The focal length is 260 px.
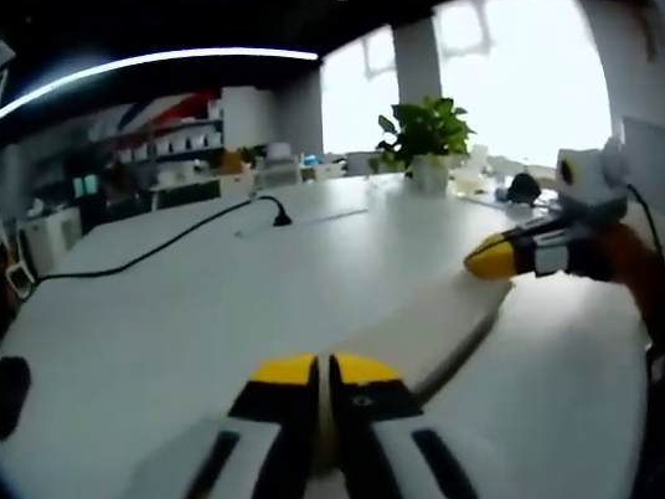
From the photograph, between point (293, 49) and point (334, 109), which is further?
point (334, 109)

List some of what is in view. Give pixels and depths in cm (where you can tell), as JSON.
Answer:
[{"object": "white table", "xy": [195, 305], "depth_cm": 23.6}, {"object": "black cable", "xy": [158, 247]}, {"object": "potted plant", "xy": [424, 138], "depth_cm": 85.0}]

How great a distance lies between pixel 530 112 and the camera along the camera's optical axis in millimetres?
1572

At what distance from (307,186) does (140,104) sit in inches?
189.69

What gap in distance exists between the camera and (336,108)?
373.8 cm

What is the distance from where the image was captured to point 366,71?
9.858 feet

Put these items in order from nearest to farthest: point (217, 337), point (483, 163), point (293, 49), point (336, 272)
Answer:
point (217, 337) → point (336, 272) → point (483, 163) → point (293, 49)

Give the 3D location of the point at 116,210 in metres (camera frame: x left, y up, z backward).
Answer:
(3.470, 0.592, -3.058)

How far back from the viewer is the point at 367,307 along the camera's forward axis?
232 millimetres

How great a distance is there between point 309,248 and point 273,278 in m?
0.10

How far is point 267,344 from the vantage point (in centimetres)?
18.7

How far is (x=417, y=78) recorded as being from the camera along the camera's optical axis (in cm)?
242.2

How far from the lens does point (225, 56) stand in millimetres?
3375

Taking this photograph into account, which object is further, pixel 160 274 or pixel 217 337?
pixel 160 274

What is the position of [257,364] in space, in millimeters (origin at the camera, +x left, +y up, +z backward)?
(52, -81, -166)

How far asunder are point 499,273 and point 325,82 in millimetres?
4584

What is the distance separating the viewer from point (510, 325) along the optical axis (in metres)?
0.18

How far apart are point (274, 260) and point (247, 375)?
0.20 meters
